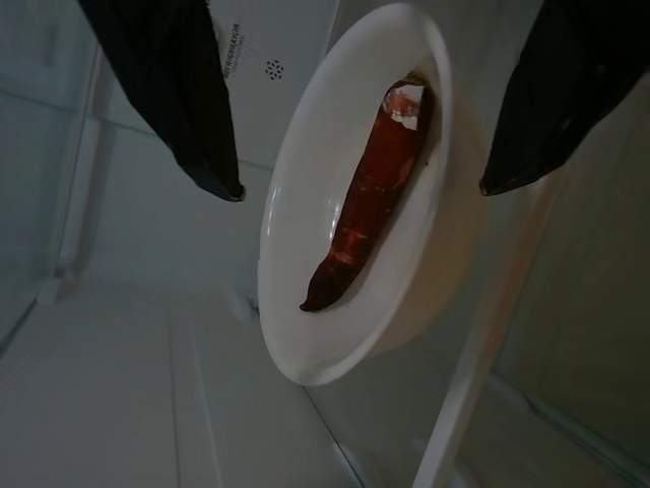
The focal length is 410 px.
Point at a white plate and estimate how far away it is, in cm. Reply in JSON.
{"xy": [306, 336], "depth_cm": 20.7}
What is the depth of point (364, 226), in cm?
19.6
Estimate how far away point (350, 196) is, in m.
0.201
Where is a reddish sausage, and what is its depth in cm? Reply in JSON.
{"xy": [367, 198], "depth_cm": 19.2}
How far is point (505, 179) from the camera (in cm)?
9.6
